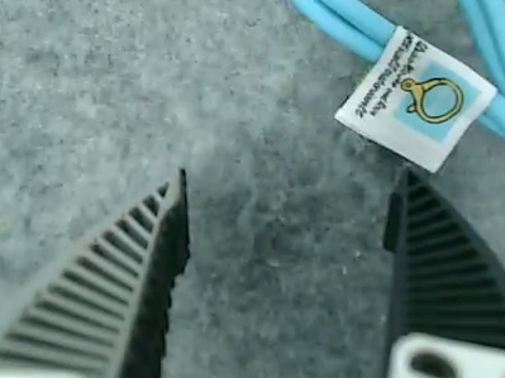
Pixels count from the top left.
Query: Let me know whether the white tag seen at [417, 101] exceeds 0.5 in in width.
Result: Yes
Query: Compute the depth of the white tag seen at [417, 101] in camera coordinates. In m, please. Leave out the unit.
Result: 0.14
